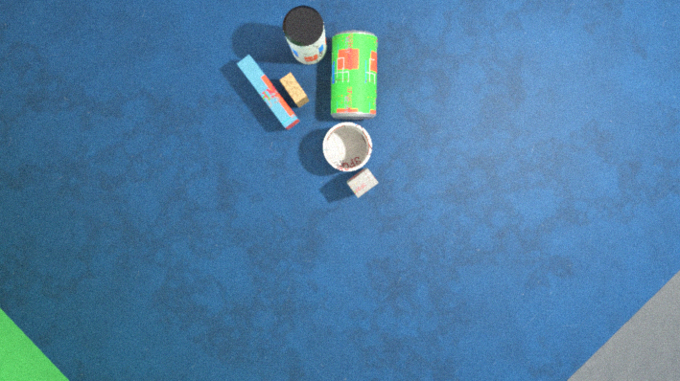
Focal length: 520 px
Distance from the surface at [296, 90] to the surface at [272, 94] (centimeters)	4
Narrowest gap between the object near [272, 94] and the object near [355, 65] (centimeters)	5
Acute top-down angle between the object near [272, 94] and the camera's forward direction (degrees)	37
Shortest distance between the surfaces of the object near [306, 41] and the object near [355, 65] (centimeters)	1
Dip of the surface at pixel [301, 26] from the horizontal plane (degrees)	0
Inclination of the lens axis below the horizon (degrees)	87
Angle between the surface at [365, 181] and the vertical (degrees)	90
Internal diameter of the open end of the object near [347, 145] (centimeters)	6
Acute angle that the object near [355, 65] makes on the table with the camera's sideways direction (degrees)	89
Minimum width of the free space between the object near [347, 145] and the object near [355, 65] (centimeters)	1
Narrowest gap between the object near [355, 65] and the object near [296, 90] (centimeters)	3
